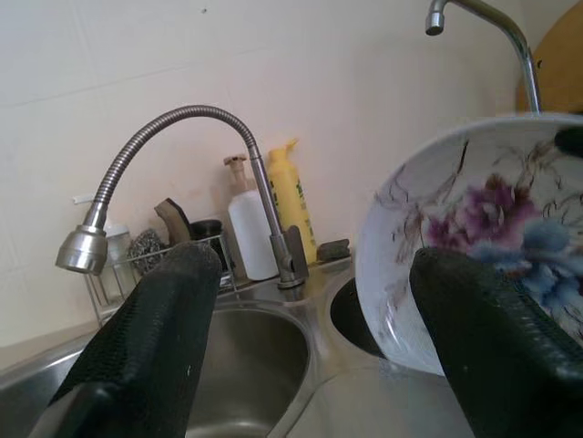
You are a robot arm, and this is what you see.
### Compute the depth of the point at [459, 174] in camera coordinates.
The camera is separated from the point at [459, 174] by 27.2 centimeters.

### need distance the point at [393, 343] to the point at [186, 383]
The distance from the point at [393, 343] to the point at [186, 383] is 26.1 centimeters.

### Find the distance between the point at [348, 337] and the camera.
Along the camera's viewing axis, the point at [348, 337] is 36.2 centimeters out.

### If I'm looking through this camera, how far away is the point at [375, 312]?
The range from the camera to the point at [375, 312] is 31.3 centimeters.

